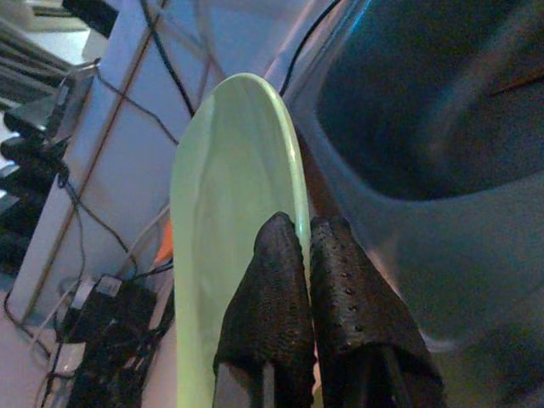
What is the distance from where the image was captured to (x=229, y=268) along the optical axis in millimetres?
195

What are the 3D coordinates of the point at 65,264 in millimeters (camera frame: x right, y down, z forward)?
(-373, 97, 613)

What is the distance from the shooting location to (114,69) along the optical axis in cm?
44.5

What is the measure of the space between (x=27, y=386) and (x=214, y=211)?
0.613m

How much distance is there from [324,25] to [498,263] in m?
0.425

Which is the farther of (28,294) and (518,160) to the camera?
(28,294)

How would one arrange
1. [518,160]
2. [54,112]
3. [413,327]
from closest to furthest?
[413,327], [518,160], [54,112]

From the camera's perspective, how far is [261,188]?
164mm

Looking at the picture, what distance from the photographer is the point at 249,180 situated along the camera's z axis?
174mm

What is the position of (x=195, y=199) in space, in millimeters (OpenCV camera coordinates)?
(-51, -7, 232)

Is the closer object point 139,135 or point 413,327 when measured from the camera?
point 413,327

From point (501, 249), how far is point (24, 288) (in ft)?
2.465

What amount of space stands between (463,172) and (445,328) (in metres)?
0.296

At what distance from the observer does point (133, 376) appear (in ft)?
1.413

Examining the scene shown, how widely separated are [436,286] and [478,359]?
29 mm

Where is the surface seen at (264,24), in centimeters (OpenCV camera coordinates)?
(-0.9, -25.0, 44.9)

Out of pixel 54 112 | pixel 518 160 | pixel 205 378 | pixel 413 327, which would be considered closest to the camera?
pixel 413 327

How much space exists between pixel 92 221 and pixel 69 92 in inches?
8.85

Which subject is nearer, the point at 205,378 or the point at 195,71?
the point at 205,378

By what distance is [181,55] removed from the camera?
449mm

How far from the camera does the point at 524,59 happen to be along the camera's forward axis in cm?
36.2

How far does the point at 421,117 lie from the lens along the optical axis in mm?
400

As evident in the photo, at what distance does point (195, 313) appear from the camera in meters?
0.228
